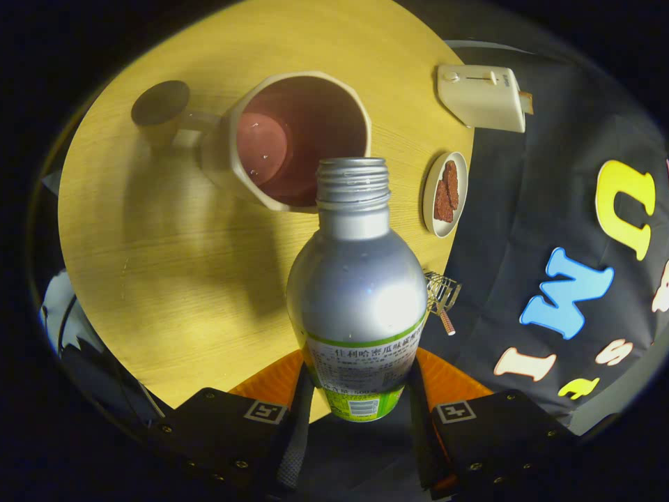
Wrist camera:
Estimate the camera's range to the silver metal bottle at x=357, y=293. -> Roughly 7.2 centimetres
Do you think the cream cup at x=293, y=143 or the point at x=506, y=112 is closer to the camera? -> The cream cup at x=293, y=143
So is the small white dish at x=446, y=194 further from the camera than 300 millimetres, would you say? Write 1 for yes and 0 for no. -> 1
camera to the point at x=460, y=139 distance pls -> Roughly 42.6 centimetres
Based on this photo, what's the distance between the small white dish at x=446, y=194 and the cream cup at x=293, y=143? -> Roughly 34.8 centimetres
